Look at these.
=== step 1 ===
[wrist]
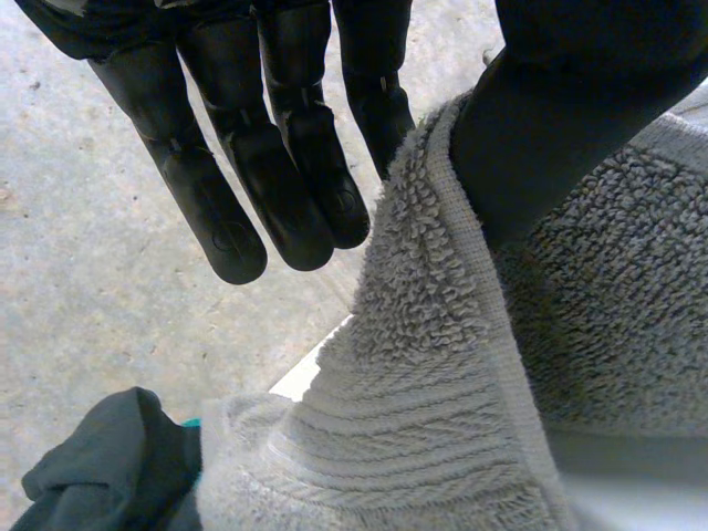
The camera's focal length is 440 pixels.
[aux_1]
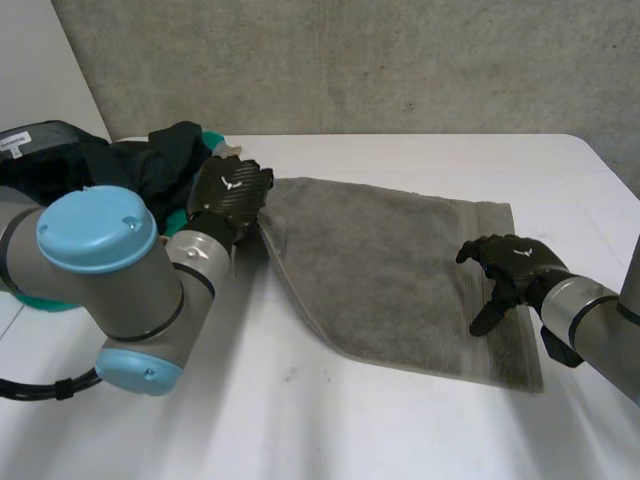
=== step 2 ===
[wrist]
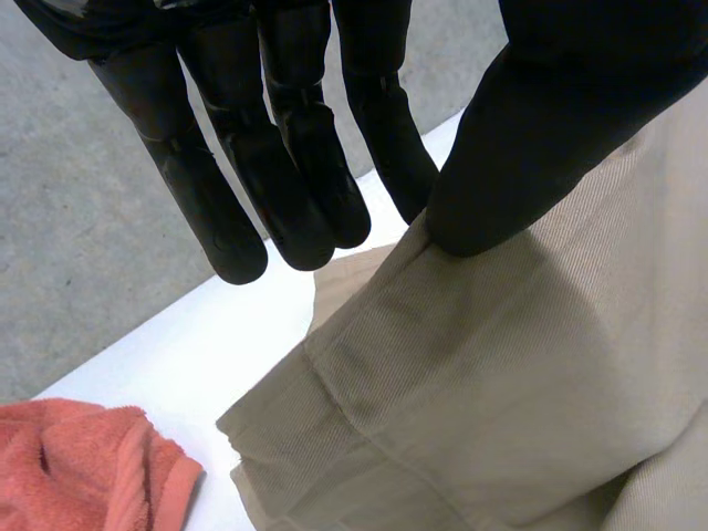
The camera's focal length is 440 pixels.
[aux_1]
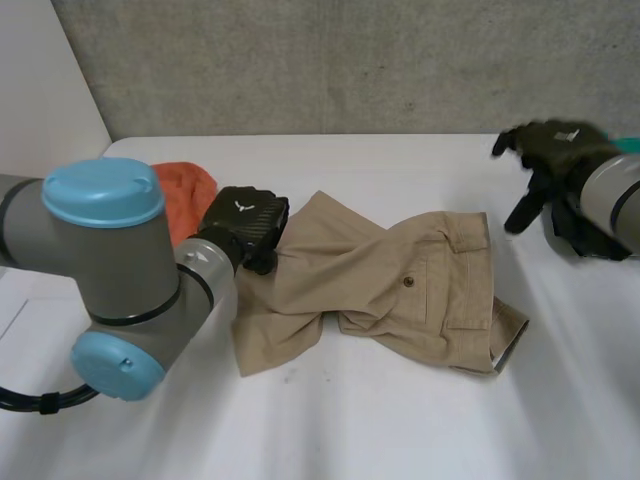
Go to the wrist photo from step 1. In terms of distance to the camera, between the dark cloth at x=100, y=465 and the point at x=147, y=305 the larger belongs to the point at x=147, y=305.
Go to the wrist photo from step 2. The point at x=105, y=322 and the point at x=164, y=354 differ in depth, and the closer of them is the point at x=164, y=354.
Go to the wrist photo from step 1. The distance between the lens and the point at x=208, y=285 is sixty centimetres.
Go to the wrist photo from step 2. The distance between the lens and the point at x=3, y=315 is fifty-three centimetres.
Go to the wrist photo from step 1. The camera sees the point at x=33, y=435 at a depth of fifty-three centimetres.
